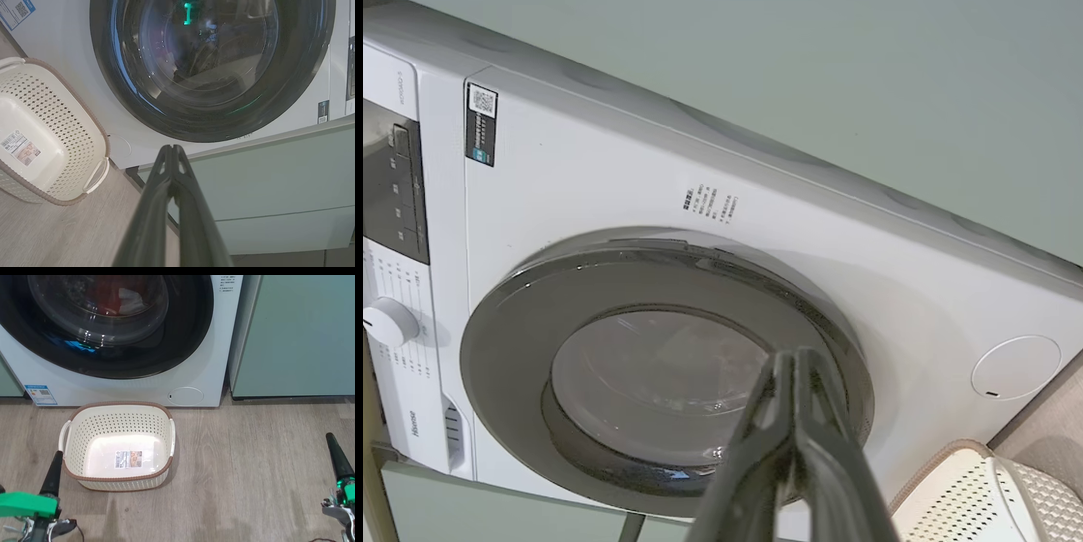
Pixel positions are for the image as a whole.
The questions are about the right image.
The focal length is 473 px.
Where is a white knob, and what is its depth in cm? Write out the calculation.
Location: (389, 322)
Endpoints: (376, 298), (403, 344)
Size in pixels = sqrt((403 - 376)**2 + (344 - 298)**2) = 53 px
Actual size ~ 5.8 cm
Depth = focal length * actual size / size in pixels = 473 * 5.8 / 53 = 51.8 cm
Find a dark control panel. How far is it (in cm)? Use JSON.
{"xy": [381, 176], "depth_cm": 44.1}
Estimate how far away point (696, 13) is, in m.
0.352
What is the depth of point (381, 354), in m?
0.573
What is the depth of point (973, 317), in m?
0.535
